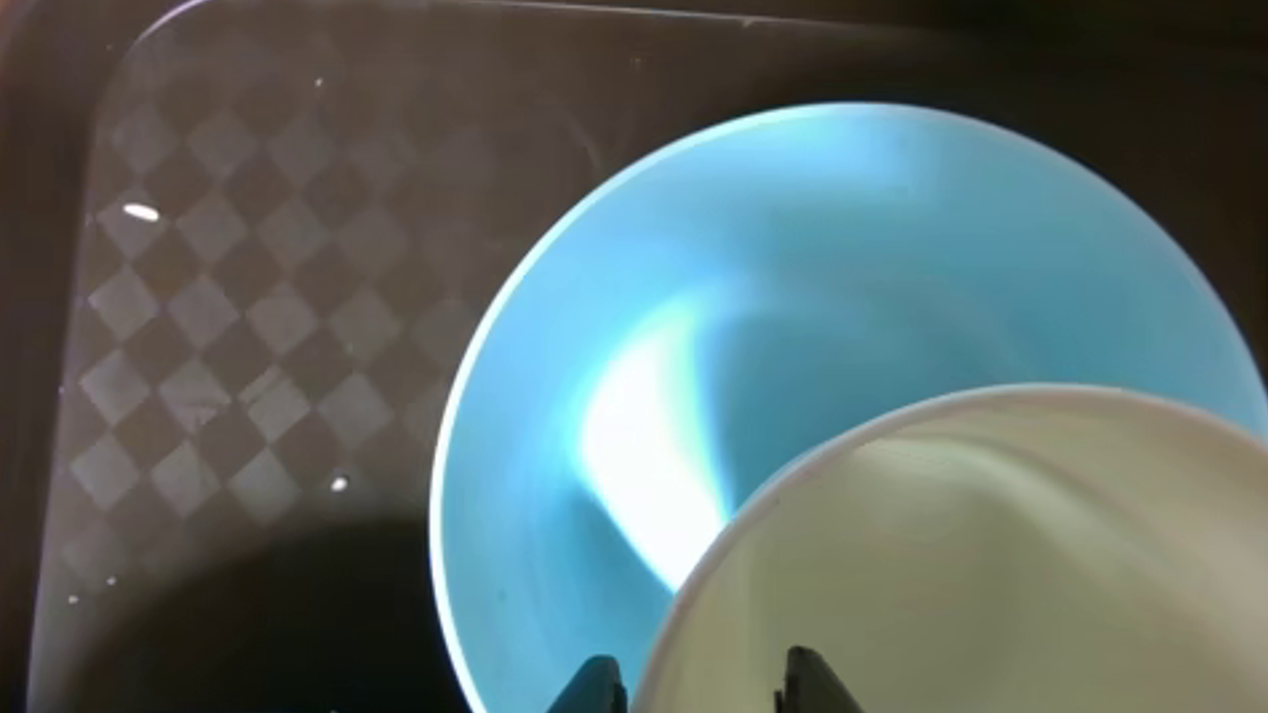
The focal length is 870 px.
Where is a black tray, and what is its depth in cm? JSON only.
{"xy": [383, 84], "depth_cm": 17.8}
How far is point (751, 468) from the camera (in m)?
0.169
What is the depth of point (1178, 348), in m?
0.122
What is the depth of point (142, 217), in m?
0.181
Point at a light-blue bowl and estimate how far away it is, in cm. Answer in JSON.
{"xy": [858, 257], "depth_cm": 15.2}
